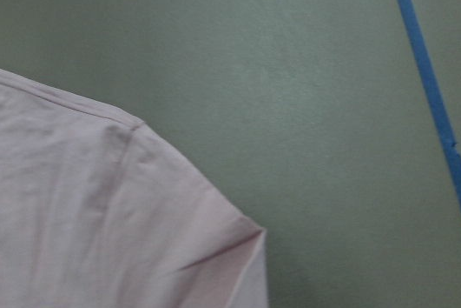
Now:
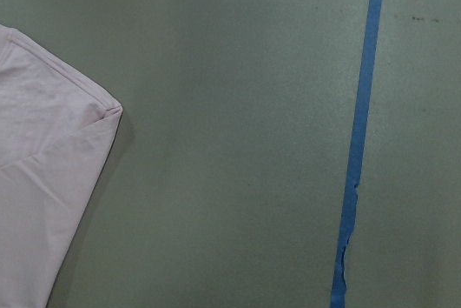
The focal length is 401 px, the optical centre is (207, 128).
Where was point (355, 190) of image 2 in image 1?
[454, 149]
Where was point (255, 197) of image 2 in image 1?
[349, 189]
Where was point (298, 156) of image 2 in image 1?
[378, 129]
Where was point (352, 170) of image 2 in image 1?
[442, 129]
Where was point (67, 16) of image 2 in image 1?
[41, 33]
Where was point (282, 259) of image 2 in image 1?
[408, 252]
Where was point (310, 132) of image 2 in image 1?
[380, 100]
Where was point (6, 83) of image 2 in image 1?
out of view
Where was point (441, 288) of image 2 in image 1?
out of view
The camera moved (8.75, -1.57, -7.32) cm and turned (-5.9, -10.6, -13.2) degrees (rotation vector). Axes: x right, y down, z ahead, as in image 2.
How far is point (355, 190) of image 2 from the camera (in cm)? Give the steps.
In image 1: (454, 149)
Lens distortion: small
Corrected for the turn = (454, 149) rotated by (5.9, 10.6, 13.2) degrees = (559, 181)
Disparity in x = 559 - 355 = 204 px
Pixels from centre = 559 - 207 = 352 px
Depth = (focal length * move right - pixels from centre * move ahead) / disparity = (401 * 8.75 - 352 * (-7.32)) / 204 = (3508.75 - (-2576.64)) / 204 = 6085.39 / 204 = 29.8 cm
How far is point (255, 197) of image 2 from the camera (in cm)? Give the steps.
In image 1: (349, 189)
Lens distortion: small
Corrected for the turn = (349, 189) rotated by (5.9, 10.6, 13.2) degrees = (421, 193)
Disparity in x = 421 - 255 = 166 px
Pixels from centre = 421 - 207 = 214 px
Depth = (focal length * move right - pixels from centre * move ahead) / disparity = (401 * 8.75 - 214 * (-7.32)) / 166 = (3508.75 - (-1566.48)) / 166 = 5075.23 / 166 = 30.6 cm
